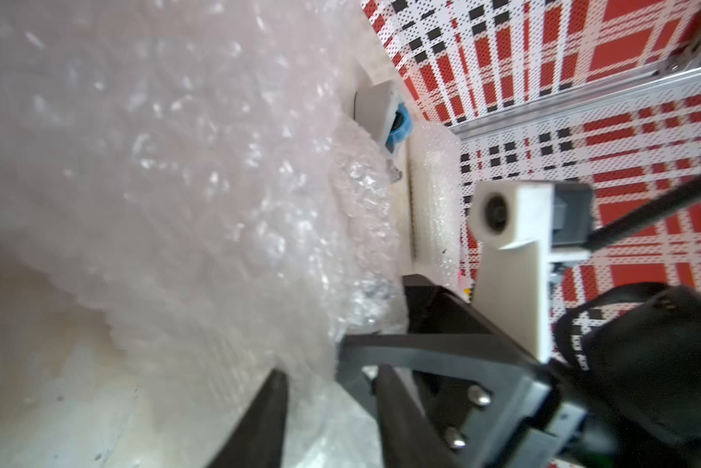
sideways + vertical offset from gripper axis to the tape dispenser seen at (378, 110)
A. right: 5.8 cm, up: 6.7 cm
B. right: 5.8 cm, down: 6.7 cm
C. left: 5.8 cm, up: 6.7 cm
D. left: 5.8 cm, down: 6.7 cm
A
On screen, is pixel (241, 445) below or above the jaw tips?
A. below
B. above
A
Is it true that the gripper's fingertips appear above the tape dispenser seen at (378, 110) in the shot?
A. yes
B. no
B
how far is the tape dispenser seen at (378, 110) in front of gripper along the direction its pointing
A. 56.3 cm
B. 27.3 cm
B
